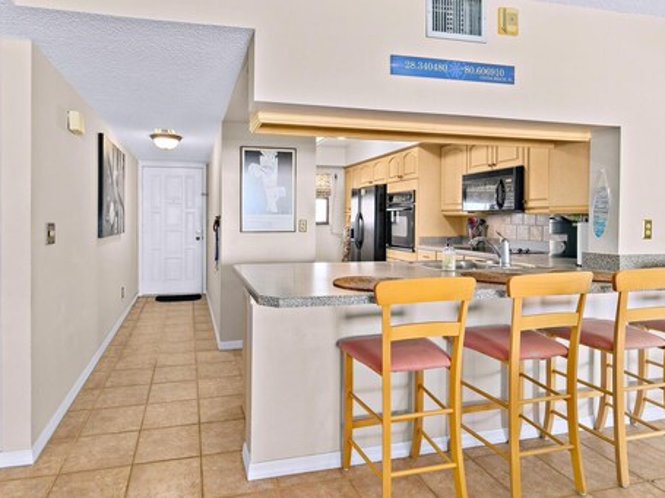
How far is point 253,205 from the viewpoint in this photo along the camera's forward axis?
3.73 m

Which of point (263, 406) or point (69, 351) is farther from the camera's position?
point (69, 351)

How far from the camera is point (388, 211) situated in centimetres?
537

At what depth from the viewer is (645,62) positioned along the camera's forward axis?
2723mm

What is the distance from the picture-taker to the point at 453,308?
236 centimetres

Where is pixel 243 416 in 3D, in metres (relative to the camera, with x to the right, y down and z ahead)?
(-0.56, 1.03, 2.58)

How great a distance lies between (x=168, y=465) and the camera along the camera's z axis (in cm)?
206

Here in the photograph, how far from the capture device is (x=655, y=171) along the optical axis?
2.82 metres

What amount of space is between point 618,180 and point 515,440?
1.79 meters

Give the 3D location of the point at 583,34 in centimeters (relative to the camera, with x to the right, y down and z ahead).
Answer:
(144, -125, 255)

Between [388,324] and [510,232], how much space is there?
10.3 feet

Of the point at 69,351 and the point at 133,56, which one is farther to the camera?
the point at 69,351

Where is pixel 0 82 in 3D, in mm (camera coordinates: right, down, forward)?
(-1624, -815, 1858)

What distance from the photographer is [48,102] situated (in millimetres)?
2177

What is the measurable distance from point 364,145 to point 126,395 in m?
4.57

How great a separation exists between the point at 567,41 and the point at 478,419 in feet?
7.23

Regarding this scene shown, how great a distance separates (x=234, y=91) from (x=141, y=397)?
2.17 metres

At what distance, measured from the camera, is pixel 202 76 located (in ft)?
8.08

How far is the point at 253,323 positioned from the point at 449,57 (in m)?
1.73

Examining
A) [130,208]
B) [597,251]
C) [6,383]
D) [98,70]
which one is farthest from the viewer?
[130,208]

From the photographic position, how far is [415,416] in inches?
68.6

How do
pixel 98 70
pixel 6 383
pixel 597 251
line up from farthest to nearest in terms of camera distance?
1. pixel 597 251
2. pixel 98 70
3. pixel 6 383

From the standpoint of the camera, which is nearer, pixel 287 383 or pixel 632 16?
pixel 287 383
